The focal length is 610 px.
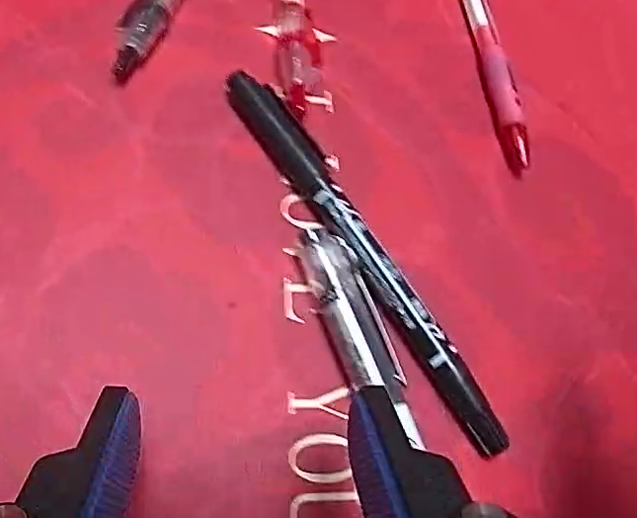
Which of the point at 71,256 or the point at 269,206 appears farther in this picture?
the point at 269,206

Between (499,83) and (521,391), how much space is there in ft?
0.369

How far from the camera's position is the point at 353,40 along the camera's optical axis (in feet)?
0.717

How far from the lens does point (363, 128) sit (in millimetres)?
200

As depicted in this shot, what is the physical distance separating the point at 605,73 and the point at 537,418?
17.2cm

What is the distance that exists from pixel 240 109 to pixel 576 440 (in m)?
0.148

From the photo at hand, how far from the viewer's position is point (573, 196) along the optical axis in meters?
0.213

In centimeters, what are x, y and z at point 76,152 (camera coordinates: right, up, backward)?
(-7.2, 3.2, -17.1)

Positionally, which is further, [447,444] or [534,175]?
[534,175]

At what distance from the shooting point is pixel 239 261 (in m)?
0.169

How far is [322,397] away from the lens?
0.158 metres

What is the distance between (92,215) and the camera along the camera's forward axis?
0.163 m

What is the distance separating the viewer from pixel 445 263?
18.5 cm

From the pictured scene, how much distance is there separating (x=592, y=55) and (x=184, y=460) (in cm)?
24.9

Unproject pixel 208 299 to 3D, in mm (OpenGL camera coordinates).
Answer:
(-29, -11, -162)

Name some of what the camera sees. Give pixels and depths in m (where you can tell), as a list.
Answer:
- round red mat (19, 269): 0.151 m
- clear-red pen (287, 0)
- black marker (366, 255): 0.170 m
- clear pen (359, 333)
- red pen (483, 50): 0.225 m

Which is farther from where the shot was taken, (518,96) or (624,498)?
(518,96)

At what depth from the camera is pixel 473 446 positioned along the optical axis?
0.532 ft
